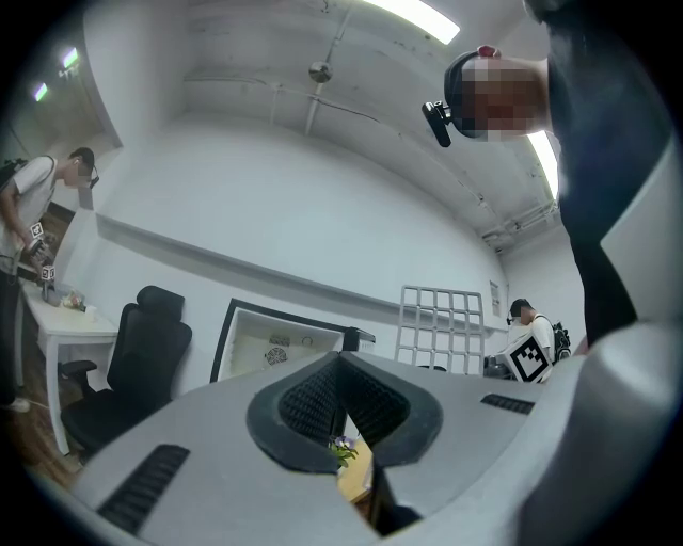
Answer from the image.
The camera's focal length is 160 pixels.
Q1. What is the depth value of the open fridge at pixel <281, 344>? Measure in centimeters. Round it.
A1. The depth is 66 centimetres.

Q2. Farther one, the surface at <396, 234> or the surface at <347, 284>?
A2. I'd go with the surface at <396, 234>.

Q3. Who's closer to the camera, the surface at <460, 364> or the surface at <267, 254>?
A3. The surface at <267, 254> sits closer.

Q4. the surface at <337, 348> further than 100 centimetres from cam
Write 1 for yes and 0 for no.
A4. 0

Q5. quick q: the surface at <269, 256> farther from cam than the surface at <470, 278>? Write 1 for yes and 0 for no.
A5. 0

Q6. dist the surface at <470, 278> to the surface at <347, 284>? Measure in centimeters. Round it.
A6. approx 184 centimetres

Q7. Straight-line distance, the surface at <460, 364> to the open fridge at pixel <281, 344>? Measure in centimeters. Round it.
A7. My estimate is 205 centimetres.

